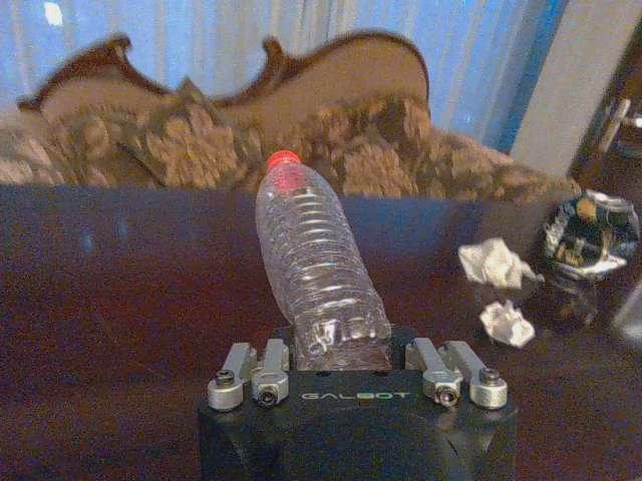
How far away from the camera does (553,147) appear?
223.2 cm

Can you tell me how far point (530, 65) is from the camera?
9.140 ft

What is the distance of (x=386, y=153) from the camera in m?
1.598

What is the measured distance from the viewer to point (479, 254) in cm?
46.7

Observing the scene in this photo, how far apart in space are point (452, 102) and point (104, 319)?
2879mm

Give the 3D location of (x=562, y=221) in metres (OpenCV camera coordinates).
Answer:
(0.309, -0.030, 0.505)

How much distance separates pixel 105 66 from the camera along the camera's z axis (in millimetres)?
1462

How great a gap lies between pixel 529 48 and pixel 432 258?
9.664 feet

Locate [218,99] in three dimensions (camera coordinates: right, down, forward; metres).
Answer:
(-0.443, -0.621, 1.677)

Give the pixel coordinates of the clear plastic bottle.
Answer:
[313,256]

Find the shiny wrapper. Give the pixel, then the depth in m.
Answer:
[591,233], 0.485 m

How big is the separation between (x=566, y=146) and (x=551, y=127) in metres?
0.158

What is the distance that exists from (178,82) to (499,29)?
209.2 cm

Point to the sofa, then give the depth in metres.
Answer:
[252, 131], 1.572 metres

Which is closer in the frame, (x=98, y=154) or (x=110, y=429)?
(x=110, y=429)

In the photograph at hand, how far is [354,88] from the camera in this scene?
1752 mm

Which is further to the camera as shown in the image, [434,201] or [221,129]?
[221,129]

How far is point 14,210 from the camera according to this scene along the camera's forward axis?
405mm

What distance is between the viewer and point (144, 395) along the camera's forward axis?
24.2 centimetres

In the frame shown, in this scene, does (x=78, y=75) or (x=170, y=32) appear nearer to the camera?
(x=78, y=75)
